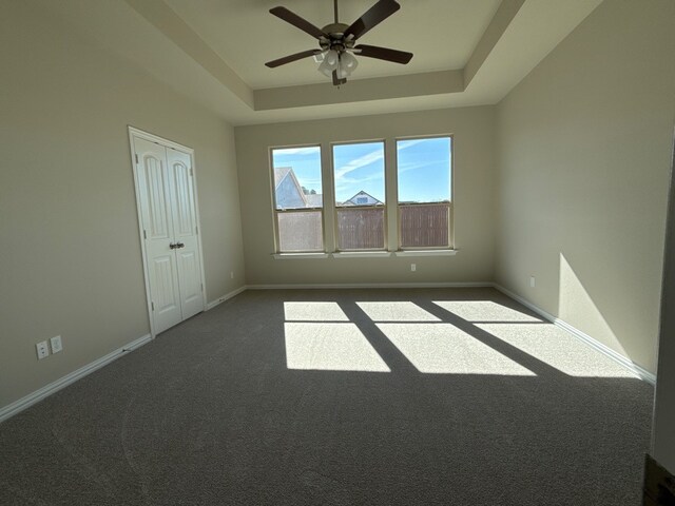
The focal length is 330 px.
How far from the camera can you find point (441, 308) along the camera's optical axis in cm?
402

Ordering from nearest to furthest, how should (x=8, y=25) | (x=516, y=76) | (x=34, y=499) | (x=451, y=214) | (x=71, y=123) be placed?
(x=34, y=499) → (x=8, y=25) → (x=71, y=123) → (x=516, y=76) → (x=451, y=214)

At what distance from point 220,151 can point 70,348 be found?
322 centimetres

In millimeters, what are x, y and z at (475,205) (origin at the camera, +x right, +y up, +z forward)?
(2060, 718, 4906)

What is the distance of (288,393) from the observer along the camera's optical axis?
2.24 m

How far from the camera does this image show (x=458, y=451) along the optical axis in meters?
1.66

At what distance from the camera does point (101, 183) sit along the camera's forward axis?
9.30 ft

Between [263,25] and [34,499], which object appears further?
[263,25]

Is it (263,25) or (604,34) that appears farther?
(263,25)

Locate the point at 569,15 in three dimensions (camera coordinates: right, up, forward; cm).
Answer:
(183, 188, 259)

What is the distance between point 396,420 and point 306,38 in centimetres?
348

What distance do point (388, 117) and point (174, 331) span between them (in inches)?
161

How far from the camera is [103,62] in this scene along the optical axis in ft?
9.40

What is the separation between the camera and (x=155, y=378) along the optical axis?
252 cm

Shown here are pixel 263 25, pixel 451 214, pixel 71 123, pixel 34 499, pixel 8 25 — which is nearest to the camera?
pixel 34 499

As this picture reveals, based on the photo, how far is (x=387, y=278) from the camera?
5191 mm

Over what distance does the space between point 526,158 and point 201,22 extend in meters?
3.65

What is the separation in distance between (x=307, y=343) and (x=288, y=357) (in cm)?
33

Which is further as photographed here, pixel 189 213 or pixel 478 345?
pixel 189 213

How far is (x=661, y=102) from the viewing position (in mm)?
2020

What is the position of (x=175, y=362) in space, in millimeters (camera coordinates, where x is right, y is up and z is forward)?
(-1386, -935, 2807)

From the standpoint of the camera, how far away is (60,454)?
174cm

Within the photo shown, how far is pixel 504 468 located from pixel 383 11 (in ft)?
9.14
